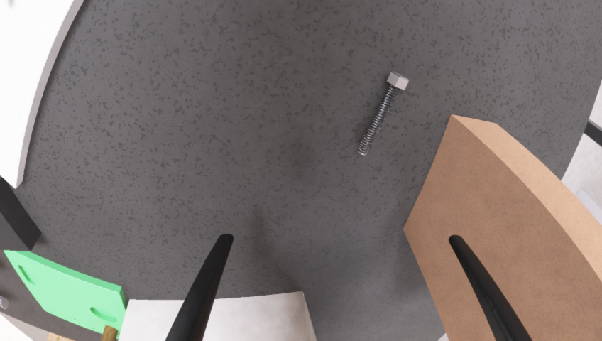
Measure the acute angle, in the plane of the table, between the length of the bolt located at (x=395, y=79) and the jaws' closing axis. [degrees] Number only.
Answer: 71
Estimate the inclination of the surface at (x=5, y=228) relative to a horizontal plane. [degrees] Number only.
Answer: 0
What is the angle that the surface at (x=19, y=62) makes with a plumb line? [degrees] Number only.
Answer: 90
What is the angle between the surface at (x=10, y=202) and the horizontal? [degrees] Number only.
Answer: 90
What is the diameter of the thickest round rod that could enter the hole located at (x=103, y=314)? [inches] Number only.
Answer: 1.5
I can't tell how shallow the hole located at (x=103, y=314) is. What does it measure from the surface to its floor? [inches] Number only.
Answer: 0.3
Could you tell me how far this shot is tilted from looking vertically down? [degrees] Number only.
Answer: 35
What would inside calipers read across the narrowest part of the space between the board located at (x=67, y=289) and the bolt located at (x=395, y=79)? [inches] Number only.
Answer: 9.8
